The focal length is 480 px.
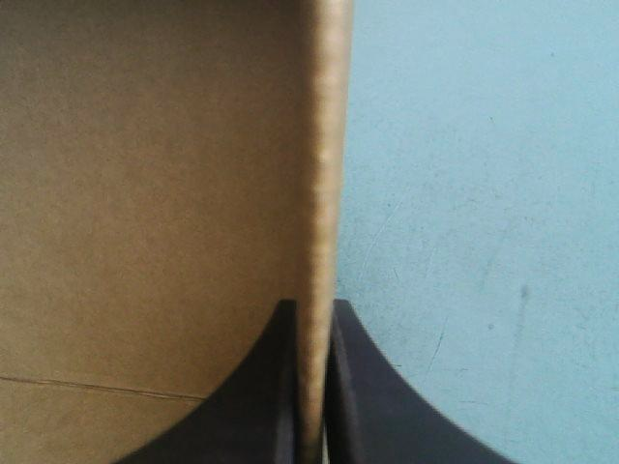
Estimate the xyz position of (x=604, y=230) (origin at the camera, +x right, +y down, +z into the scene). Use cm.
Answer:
(23.2, 1.7, 37.8)

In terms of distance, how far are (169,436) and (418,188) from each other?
13.57 inches

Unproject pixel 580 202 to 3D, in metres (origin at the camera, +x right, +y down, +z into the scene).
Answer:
(0.218, -0.005, 0.385)

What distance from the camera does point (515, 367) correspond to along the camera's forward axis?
34.6cm

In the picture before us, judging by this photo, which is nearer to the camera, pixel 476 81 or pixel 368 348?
pixel 368 348

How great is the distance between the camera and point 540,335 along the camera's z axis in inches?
13.91

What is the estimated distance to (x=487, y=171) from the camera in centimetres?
39.2

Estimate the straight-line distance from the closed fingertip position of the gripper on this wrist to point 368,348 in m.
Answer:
0.030

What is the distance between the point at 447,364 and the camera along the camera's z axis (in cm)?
34.7

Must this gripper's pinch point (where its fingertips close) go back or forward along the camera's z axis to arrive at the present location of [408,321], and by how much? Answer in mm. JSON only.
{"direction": "forward", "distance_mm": 234}

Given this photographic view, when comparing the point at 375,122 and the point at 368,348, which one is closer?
the point at 368,348

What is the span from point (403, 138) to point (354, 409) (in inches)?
13.65

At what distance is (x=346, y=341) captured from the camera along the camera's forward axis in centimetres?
9.7

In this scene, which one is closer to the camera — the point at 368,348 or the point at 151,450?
the point at 151,450

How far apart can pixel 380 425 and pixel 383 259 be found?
1.003 ft

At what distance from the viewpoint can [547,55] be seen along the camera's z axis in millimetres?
427

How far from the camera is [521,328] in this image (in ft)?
1.164

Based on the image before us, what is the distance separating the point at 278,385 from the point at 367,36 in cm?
40.1

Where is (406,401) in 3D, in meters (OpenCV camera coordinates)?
(0.016, 0.031, 0.077)

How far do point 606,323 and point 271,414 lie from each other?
1.206ft

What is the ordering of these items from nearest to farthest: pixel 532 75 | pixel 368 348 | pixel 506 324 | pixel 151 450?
pixel 151 450
pixel 368 348
pixel 506 324
pixel 532 75

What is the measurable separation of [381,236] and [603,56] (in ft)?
0.858

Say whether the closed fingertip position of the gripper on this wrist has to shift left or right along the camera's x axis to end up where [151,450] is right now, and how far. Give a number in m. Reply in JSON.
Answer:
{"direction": "left", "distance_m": 0.021}

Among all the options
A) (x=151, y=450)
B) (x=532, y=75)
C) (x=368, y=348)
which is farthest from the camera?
(x=532, y=75)

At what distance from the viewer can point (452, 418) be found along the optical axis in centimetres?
33.6

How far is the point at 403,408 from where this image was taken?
7.4 centimetres

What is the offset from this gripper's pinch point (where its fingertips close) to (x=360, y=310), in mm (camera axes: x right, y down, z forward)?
(38, 44, 236)
